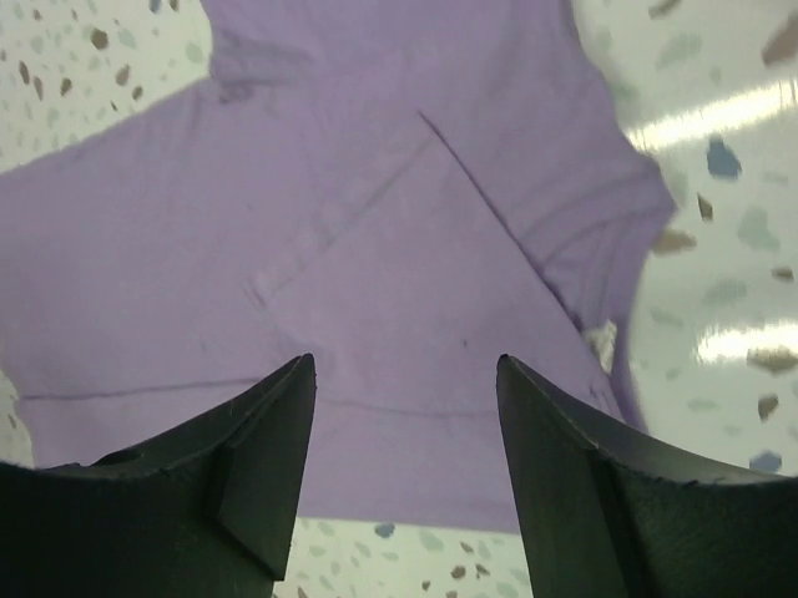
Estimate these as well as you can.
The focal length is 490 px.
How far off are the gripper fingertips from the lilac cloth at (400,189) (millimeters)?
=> About 181 millimeters.
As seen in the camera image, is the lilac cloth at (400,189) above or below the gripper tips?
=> Above.
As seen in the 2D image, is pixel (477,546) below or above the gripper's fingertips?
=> Below.
